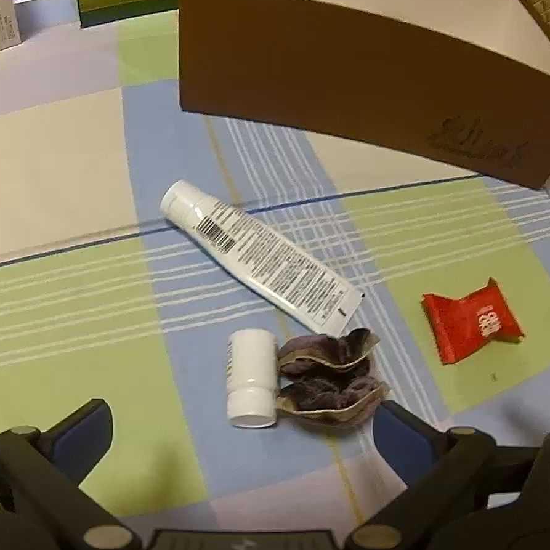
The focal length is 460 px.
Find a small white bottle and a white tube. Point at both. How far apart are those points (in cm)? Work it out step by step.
Small white bottle: at (251, 368), depth ~ 22.9 cm
White tube: at (258, 257), depth ~ 28.4 cm
Offset in the image plane ~ 6.1 cm
Depth offset = 28.4 - 22.9 = 5.5 cm
Straight-line distance = sqrt(offset in the image plane**2 + depth offset**2) = sqrt(6.1**2 + 5.5**2) = 8.2 cm
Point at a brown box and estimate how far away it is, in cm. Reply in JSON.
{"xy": [306, 29], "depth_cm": 28.3}
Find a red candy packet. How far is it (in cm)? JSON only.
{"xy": [467, 323], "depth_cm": 26.2}
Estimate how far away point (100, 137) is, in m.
0.345
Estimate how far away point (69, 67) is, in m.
0.395
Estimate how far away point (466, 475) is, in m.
0.078
